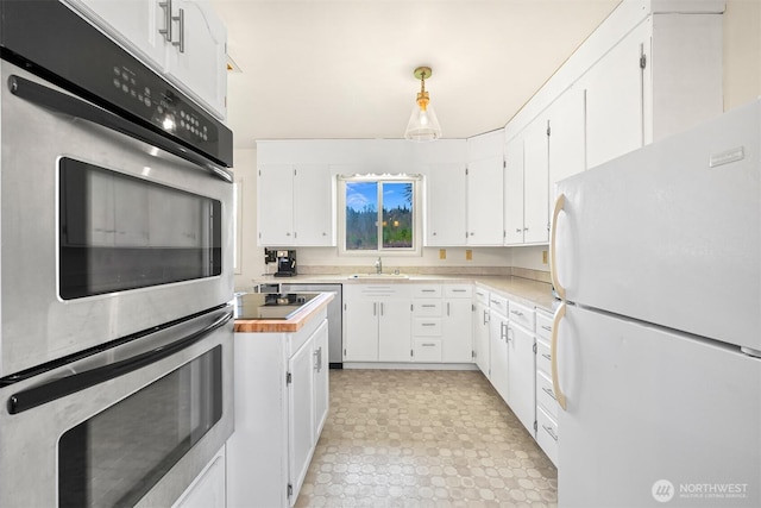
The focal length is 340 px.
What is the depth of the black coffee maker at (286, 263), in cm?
396.5
